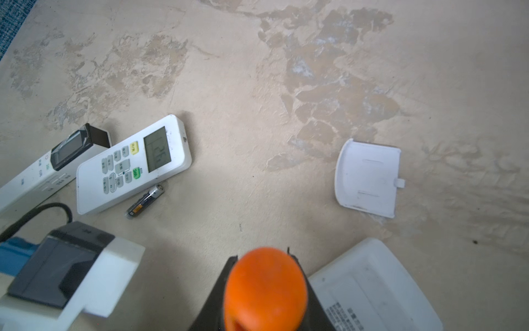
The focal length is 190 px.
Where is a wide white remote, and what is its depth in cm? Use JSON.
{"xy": [151, 155], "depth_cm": 18.2}
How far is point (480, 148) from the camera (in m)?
0.130
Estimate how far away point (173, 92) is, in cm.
21.6
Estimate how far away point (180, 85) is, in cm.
21.6
